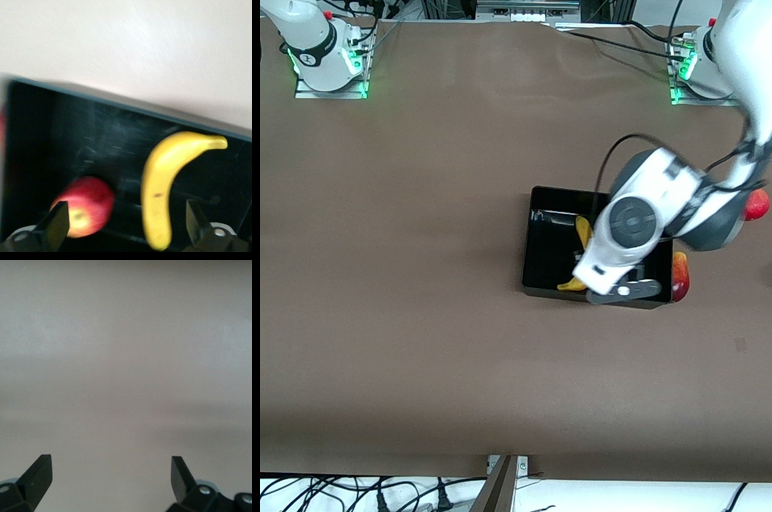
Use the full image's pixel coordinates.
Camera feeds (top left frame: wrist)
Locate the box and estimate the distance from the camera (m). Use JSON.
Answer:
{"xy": [51, 131], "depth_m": 0.296}

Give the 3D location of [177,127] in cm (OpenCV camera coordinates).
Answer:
(7.0, 0.2, 27.0)

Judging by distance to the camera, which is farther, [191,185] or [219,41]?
[191,185]

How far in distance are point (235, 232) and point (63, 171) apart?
0.919ft

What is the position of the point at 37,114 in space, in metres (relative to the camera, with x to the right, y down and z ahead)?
(-0.107, -0.014, 0.256)

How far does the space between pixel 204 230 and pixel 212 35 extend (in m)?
0.216

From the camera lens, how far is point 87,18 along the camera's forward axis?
0.836ft

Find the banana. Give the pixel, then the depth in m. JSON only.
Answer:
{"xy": [161, 184], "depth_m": 0.244}

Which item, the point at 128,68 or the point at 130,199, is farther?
the point at 130,199

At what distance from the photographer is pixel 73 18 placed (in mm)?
258

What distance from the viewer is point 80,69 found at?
0.897 ft

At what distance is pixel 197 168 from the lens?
0.280 metres

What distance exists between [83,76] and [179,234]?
0.280 meters

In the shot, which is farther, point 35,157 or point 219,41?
point 35,157

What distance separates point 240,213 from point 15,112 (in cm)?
32.7

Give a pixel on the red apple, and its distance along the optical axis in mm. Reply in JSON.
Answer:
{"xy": [83, 206], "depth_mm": 251}

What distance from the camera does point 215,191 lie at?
0.285 metres

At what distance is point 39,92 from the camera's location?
0.247 metres

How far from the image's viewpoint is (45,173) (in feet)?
1.016

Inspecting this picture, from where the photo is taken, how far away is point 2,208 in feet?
0.790
